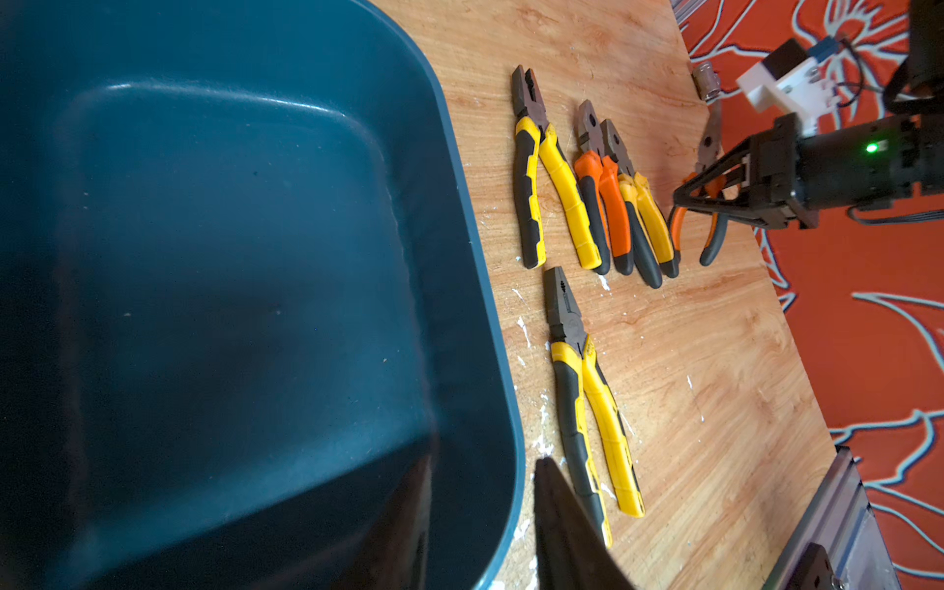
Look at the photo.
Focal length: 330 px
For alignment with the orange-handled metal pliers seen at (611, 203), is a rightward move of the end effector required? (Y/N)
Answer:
Y.
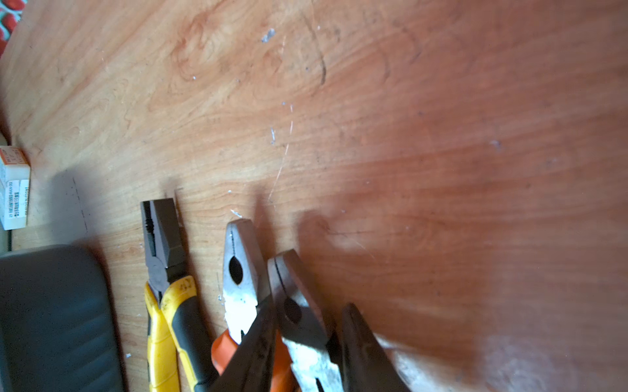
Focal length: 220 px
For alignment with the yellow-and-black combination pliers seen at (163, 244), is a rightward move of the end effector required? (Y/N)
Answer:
N.
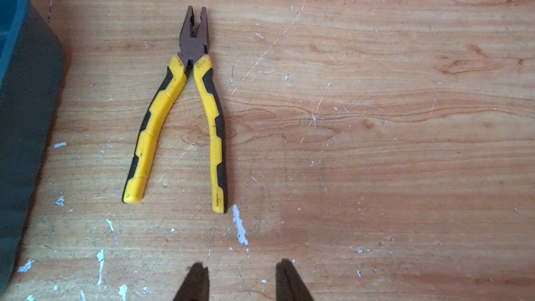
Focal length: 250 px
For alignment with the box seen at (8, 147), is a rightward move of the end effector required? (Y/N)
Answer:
N.
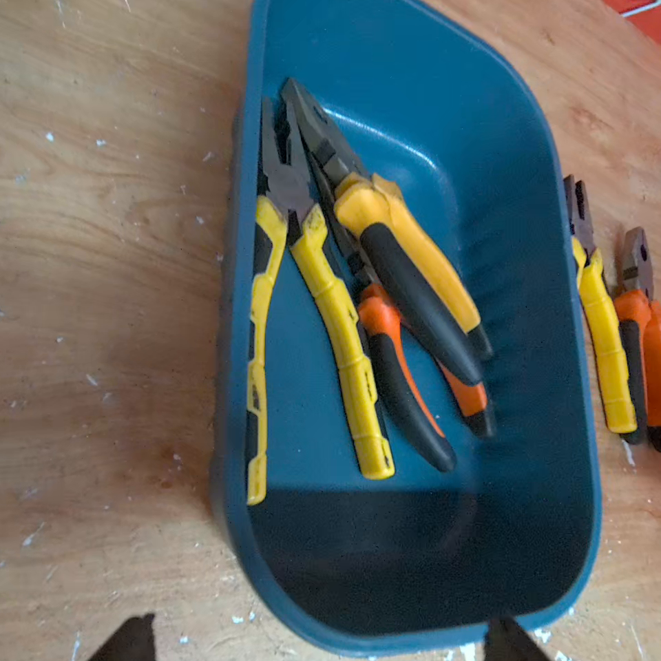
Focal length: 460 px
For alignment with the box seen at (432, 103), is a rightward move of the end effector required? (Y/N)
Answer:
Y.
